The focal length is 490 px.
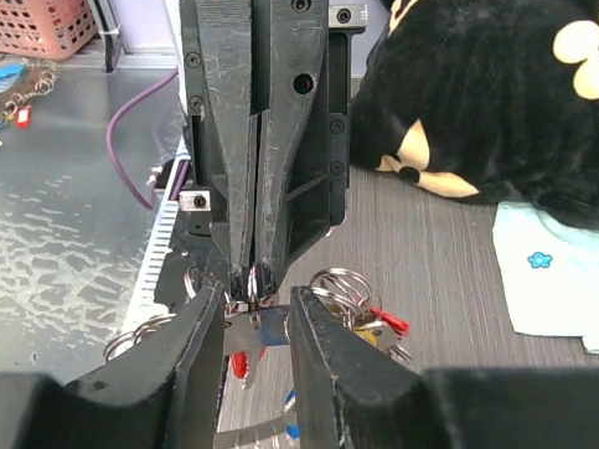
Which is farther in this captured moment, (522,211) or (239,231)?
(522,211)

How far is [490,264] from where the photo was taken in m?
0.610

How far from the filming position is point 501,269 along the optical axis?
60.4cm

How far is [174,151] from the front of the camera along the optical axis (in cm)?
72.7

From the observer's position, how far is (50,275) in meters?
0.597

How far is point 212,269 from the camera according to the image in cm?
60.3

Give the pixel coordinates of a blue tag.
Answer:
(273,329)

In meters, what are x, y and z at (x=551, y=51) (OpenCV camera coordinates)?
(0.273, -0.188, 0.552)

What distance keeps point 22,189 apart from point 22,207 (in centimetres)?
3.7

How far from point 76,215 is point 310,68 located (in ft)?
1.869

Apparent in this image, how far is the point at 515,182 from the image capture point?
63.0 cm

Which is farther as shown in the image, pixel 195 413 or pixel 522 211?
pixel 522 211

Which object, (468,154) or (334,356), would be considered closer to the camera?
(334,356)

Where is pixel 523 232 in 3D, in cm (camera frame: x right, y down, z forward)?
(28.1, 1.0, 63.2)

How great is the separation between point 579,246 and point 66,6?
0.868m

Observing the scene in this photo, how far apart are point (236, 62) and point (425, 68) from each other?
0.469 m

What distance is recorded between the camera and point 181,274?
0.598 m

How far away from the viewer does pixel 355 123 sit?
659 millimetres
